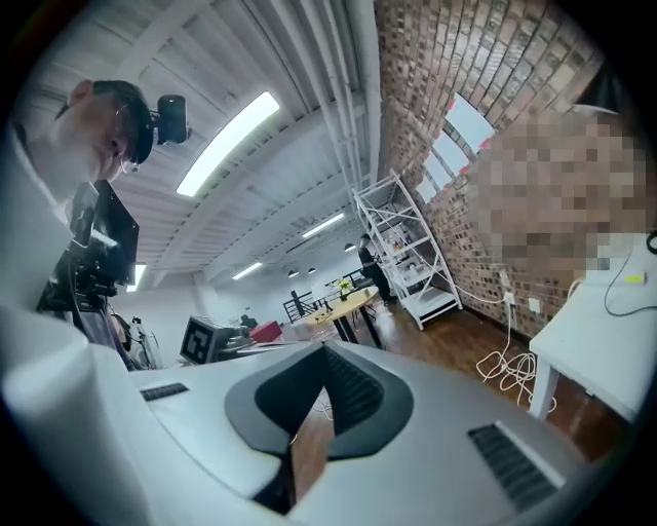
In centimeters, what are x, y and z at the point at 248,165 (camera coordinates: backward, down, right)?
(-181.4, -131.3, -107.8)

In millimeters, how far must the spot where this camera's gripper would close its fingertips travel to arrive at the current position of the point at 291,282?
4293

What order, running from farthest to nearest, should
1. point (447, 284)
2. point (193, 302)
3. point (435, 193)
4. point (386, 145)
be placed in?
point (193, 302)
point (447, 284)
point (386, 145)
point (435, 193)

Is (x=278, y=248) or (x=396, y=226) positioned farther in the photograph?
(x=278, y=248)

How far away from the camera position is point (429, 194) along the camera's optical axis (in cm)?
129.0

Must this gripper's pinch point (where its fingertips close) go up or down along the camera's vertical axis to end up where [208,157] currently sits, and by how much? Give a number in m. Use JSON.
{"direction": "up", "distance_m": 0.885}

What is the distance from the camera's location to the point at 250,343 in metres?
0.225

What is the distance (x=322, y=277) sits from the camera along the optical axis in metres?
4.150

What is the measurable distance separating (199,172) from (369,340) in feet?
8.833

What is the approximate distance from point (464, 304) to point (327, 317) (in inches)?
62.18

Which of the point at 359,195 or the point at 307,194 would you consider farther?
the point at 307,194

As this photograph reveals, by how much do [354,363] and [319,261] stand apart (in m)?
4.099

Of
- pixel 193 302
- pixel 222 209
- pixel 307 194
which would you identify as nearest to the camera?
pixel 222 209

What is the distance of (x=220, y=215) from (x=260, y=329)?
2.150 metres

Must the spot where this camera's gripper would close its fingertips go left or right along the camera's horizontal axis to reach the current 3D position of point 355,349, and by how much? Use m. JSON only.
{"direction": "right", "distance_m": 0.026}

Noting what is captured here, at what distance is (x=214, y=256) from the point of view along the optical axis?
3608 millimetres

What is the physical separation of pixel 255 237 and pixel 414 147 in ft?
11.056

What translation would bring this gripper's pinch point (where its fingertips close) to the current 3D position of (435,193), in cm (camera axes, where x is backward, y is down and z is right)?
(-107.4, -66.7, 99.8)

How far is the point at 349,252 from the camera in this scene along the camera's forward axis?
4.155 metres

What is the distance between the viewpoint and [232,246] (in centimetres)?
353.4

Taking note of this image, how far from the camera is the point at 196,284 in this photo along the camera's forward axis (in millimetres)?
3675

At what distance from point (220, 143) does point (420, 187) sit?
1.866 meters

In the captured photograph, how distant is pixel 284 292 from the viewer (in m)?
4.242

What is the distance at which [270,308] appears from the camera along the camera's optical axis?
413.6 centimetres

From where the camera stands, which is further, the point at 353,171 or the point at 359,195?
the point at 353,171

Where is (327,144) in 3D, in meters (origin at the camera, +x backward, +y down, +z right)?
(-2.066, -1.802, 0.014)

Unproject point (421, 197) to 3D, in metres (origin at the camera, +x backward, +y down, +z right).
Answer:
(-1.469, -0.688, 1.026)
